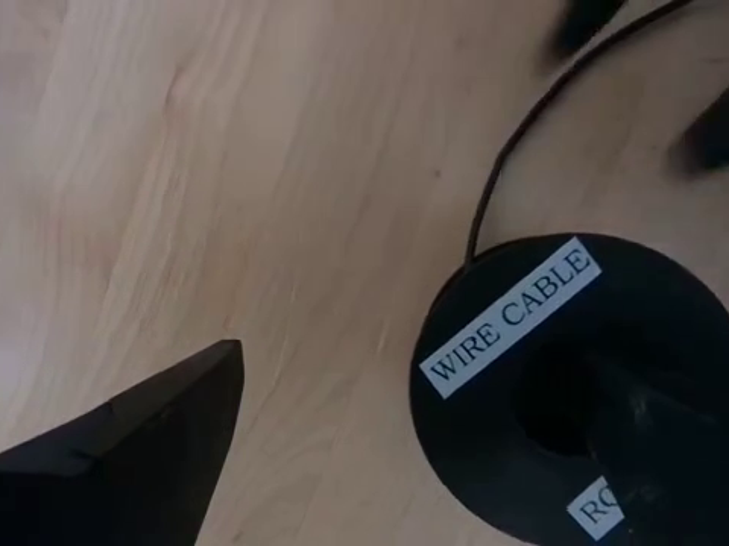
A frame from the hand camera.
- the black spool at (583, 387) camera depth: 98 millimetres.
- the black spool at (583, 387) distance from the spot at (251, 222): 99 millimetres.
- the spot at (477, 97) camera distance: 134 millimetres.
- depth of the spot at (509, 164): 133 millimetres.
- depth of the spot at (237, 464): 151 millimetres.
